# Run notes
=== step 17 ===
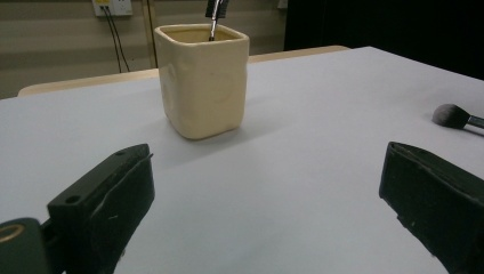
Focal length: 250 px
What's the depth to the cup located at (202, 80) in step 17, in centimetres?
Somewhere near 24.0cm.
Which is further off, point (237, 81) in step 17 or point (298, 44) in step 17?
The farther one is point (298, 44) in step 17.
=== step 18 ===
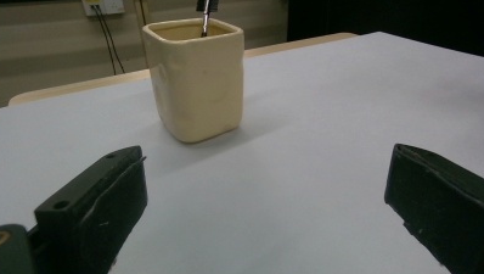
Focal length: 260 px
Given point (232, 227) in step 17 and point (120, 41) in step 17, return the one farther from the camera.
Point (120, 41) in step 17.
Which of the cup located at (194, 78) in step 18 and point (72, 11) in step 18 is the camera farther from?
Point (72, 11) in step 18 is more distant.
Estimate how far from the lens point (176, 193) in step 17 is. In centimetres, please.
Roughly 22.1cm.
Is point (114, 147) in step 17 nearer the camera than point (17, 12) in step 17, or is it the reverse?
Point (114, 147) in step 17 is the nearer one.
